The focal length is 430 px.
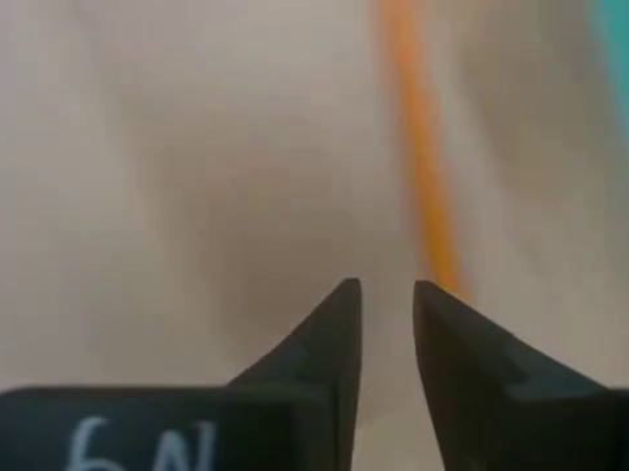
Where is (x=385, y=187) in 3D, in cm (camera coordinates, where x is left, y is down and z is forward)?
(-2.2, -1.4, 12.6)

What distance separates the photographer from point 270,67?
0.119 meters

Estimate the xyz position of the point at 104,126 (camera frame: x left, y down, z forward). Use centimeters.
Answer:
(5.5, -2.9, 11.7)

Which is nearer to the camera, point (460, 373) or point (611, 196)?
point (460, 373)

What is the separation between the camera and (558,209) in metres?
0.132

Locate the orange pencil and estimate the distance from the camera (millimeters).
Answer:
[421, 170], 127 millimeters

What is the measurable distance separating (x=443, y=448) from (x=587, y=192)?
0.100 m

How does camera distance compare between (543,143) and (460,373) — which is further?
(543,143)

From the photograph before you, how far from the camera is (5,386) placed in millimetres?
121

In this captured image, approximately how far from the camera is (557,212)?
0.132m

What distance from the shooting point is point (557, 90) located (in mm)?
129

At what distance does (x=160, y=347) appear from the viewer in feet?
0.406

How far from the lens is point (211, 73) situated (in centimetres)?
11.8

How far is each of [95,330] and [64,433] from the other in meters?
0.095

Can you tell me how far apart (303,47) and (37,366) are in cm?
11.4

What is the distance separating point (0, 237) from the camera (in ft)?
0.384

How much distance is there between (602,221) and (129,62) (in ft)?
0.500

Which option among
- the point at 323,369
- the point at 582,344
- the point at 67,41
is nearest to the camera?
the point at 323,369
